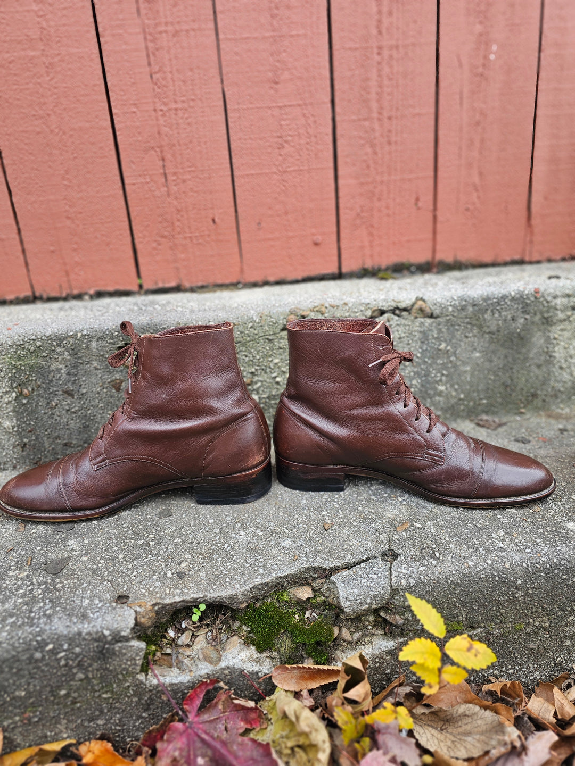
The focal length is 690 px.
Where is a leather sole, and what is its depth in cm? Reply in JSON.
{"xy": [339, 472], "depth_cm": 74.4}
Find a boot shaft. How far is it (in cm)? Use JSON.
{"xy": [187, 375], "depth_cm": 69.6}
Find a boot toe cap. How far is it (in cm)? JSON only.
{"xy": [513, 475], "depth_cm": 71.1}
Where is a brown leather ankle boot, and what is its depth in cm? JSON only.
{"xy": [382, 424], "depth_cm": 71.5}
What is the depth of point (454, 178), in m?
0.884
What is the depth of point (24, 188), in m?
0.824
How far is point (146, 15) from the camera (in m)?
0.781
